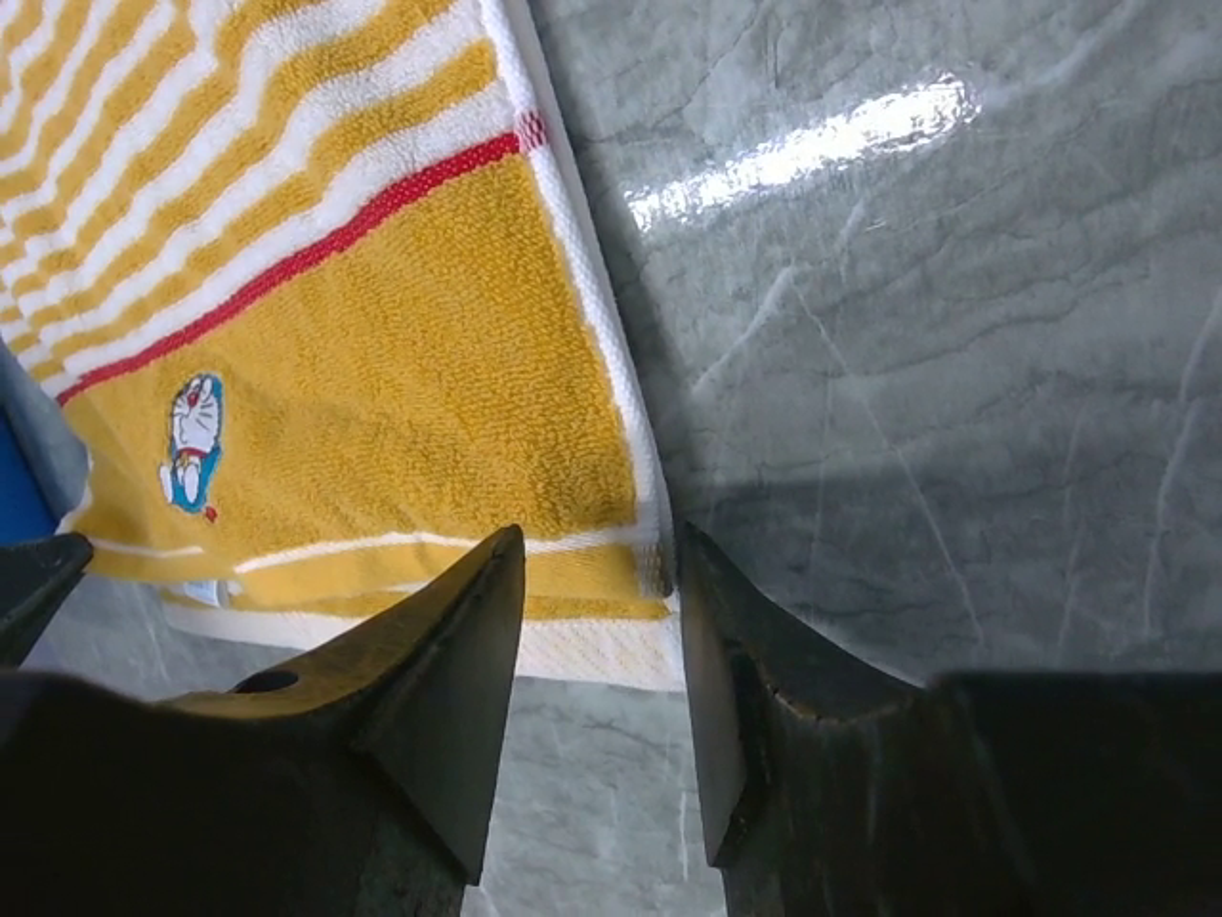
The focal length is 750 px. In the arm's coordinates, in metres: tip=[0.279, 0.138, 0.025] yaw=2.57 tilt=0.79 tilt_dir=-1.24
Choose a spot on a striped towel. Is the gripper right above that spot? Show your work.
Striped towel: pixel (302, 277)
Where the gripper would land: (615, 537)
Gap right in the image: about -0.097 m
Gap up in the image: about 0.042 m
Image right, in the arm's axes = (cos(yaw), sin(yaw)) = (cos(2.57), sin(2.57)) = (-0.841, 0.541)
Image up, in the arm's axes = (-sin(yaw), cos(yaw)) = (-0.541, -0.841)
Move = gap right * image right + gap up * image up = -0.097 * (-0.841, 0.541) + 0.042 * (-0.541, -0.841) = (0.059, -0.088) m
Goal = tip + move = (0.279, 0.138) + (0.059, -0.088) = (0.338, 0.050) m
Distance to move = sqrt(0.059^2 + (-0.088)^2) = 0.106 m
Lined up (within 0.02 m)? 0.106 >= 0.02, so no
